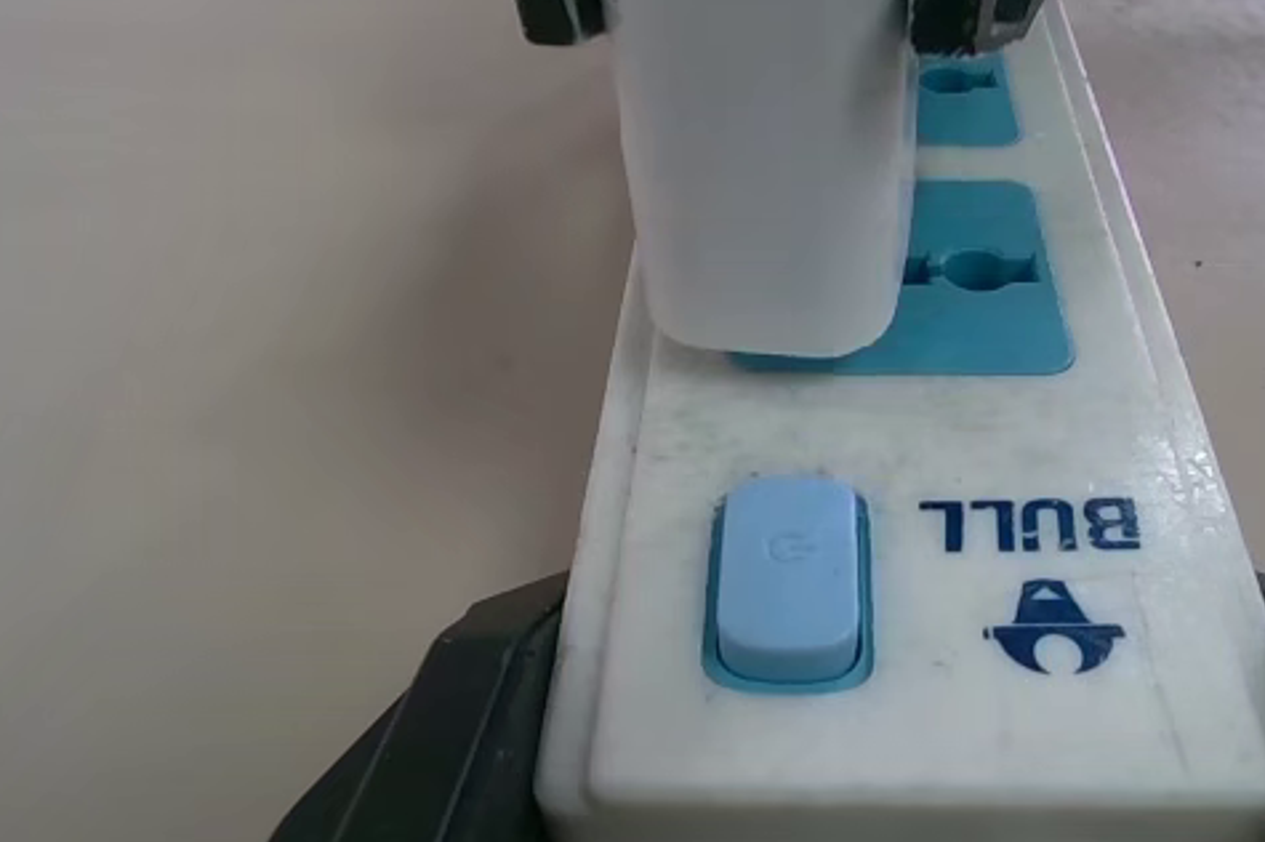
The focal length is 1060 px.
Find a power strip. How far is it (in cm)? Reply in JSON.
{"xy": [1066, 744], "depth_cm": 7.8}
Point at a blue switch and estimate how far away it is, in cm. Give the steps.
Pixel: (786, 584)
Opposite edges: (715, 582), (864, 582)
Apparent size = 864 - 715 = 149 px
Real size ≈ 1.2 cm
Distance = focal length · real size / apparent size = 1060 · 1.2 / 149 = 8.5 cm
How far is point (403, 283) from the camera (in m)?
0.166
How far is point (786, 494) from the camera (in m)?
0.092
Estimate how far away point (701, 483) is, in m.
0.097
